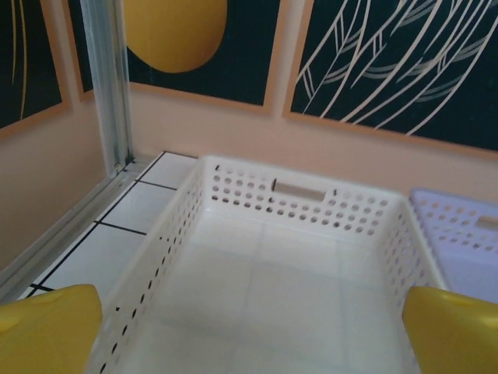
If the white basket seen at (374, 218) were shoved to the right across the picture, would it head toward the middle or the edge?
the edge

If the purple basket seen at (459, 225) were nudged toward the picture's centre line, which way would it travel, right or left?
left

